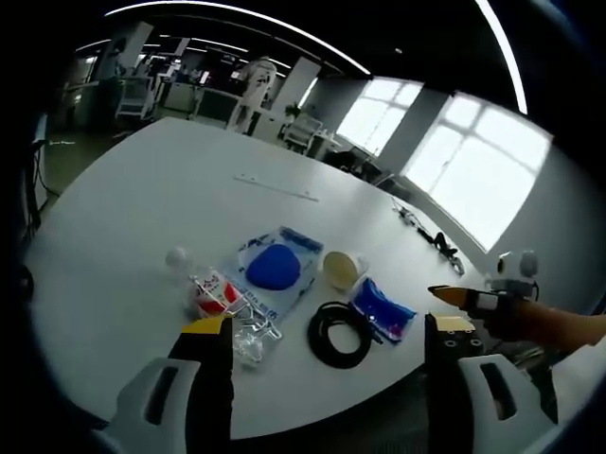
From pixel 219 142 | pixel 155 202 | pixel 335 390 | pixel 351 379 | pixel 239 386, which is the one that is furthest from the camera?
pixel 219 142

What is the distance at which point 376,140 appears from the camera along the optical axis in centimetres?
330.4

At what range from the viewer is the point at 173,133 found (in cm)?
55.3

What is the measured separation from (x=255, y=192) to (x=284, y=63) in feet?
18.94

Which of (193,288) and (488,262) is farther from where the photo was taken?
(488,262)

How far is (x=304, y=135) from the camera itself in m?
3.12

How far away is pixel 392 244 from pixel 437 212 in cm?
197.4

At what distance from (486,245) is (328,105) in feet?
15.87

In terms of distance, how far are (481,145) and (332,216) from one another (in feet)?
8.34

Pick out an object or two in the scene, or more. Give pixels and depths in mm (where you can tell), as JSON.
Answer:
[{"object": "clear plastic bottle", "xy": [223, 300]}, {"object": "white table", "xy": [114, 203]}, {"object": "blue-lidded tray", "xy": [276, 269], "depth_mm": 319}, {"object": "coiled black cable", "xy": [338, 334]}, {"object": "pale cup", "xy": [343, 269], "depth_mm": 360}]

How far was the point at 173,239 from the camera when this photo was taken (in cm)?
25.7

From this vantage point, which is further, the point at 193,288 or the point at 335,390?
the point at 335,390

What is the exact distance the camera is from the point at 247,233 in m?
0.37

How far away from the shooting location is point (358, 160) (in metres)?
2.75

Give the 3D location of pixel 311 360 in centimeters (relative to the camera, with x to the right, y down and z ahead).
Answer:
(-1.5, 17.0, 22.8)

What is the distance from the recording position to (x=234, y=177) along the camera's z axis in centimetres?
51.9

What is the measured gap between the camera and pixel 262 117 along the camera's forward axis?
2633 millimetres

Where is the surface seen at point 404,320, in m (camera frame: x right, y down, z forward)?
(0.159, 0.169, 0.342)
